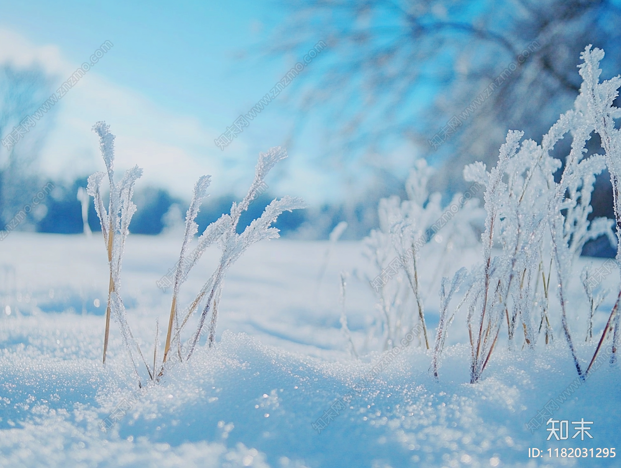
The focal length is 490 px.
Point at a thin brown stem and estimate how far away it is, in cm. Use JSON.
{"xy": [109, 288], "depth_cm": 30.6}
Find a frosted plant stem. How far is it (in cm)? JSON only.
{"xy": [564, 312], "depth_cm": 27.8}
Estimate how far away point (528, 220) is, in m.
0.287
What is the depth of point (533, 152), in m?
0.317
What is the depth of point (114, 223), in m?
0.305
